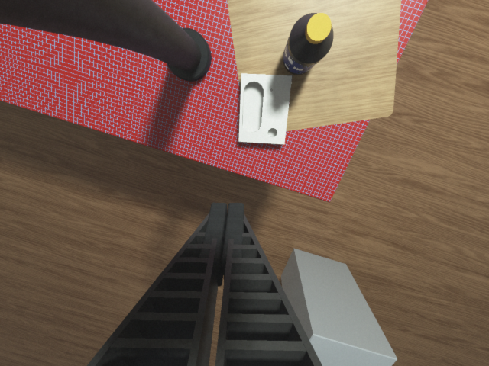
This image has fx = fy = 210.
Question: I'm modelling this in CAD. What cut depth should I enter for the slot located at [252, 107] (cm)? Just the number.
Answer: 1.7

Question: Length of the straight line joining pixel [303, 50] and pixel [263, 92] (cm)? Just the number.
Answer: 13.8

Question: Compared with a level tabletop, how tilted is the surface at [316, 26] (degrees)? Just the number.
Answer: 0

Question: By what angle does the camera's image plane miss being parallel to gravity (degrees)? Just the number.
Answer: 70

